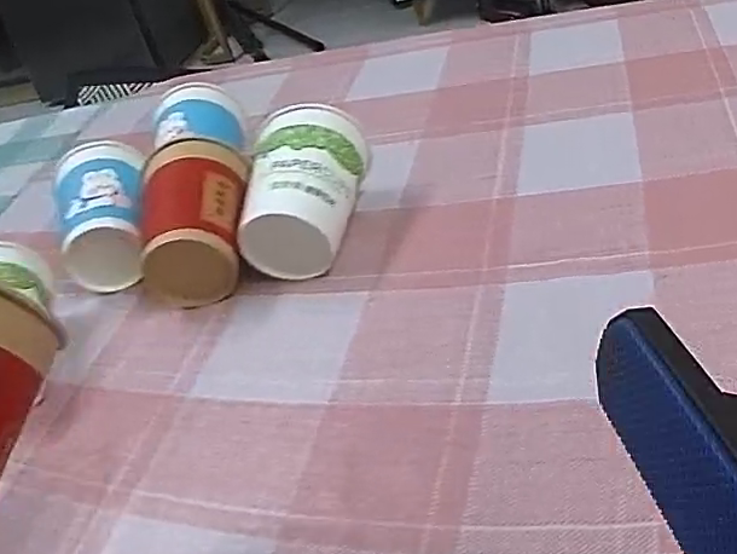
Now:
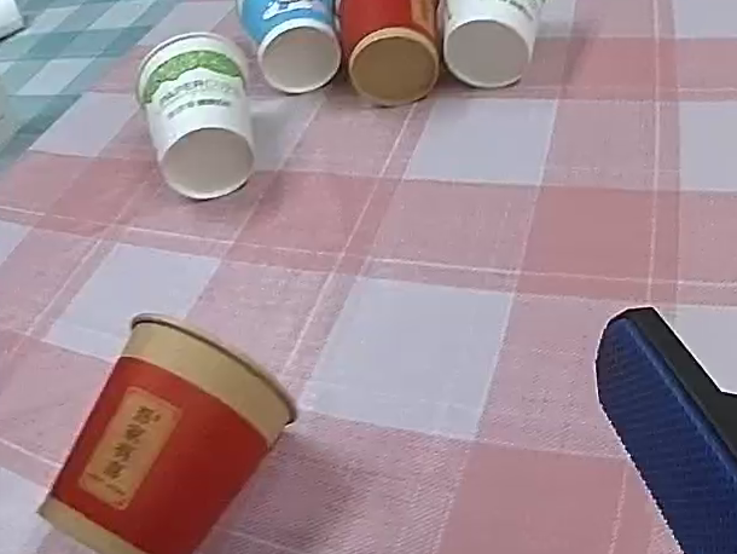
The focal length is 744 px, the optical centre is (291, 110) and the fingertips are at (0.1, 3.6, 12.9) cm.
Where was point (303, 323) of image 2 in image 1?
out of view
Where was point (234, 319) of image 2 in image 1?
[9, 553]
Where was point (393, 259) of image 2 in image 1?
[161, 494]
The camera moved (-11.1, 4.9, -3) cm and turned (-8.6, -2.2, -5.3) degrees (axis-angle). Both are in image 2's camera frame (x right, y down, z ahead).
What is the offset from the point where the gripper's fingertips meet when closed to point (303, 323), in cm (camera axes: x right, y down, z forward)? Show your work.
Same point in image 1: out of view, so can't triangulate
Depth by eye ≈ 33.8 cm
Right of the camera ≈ 0.6 cm
Down from the camera ≈ 10.0 cm
Offset = (right, down, depth) - fingertips = (0.6, 10.0, 33.8) - (0.1, 3.6, 12.9) = (0.5, 6.4, 20.9) cm
If I closed now, would that point be between the fingertips? no
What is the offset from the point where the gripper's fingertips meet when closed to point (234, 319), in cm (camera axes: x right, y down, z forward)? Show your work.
Same point in image 1: (9, 553)
Lens distortion: too large to triangulate
Depth by eye ≈ 35.1 cm
Right of the camera ≈ -2.7 cm
Down from the camera ≈ 10.2 cm
Offset = (right, down, depth) - fingertips = (-2.7, 10.2, 35.1) - (0.1, 3.6, 12.9) = (-2.8, 6.6, 22.2) cm
If I closed now, would that point be between the fingertips? no
